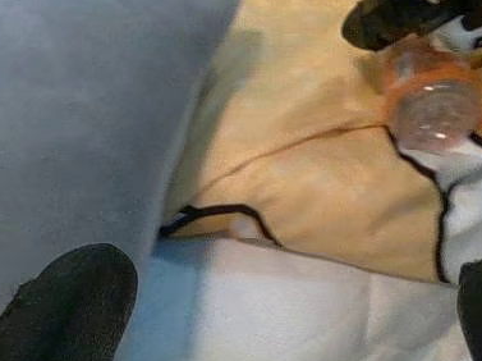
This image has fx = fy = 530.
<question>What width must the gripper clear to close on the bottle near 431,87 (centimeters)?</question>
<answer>Close to 5.3 cm.</answer>
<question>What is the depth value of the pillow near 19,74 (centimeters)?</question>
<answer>Approximately 21.6 cm.</answer>
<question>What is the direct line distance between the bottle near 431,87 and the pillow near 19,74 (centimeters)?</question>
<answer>The distance is about 21.4 cm.</answer>
